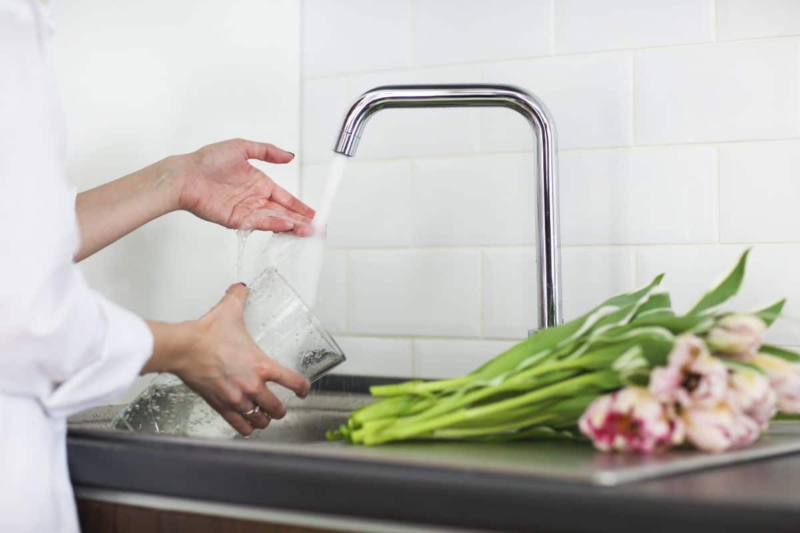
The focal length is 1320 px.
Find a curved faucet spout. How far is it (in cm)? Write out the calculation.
Position in the image: (543, 158)
Endpoints: (381, 86), (559, 235)
Apparent span = √((559 − 381)² + (235 − 86)²) = 232 px
Actual span ≈ 25.0 cm
Distance from the camera = focal length × actual span / apparent span = 1320 × 25.0 / 232 = 142.2 cm
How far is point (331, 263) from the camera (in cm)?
169.7
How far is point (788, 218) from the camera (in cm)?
147.3
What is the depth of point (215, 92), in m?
1.72
